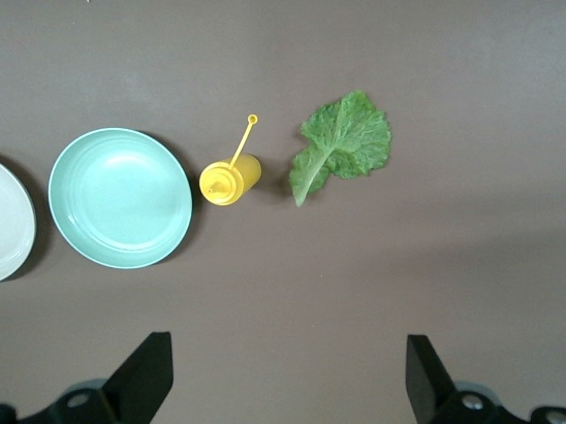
<question>is the green lettuce leaf sitting to the left of the fingers?</question>
<answer>nope</answer>
<question>If the robot picked up the green lettuce leaf, would it need to carry it left or right to reach the yellow squeeze bottle?</question>
<answer>left</answer>
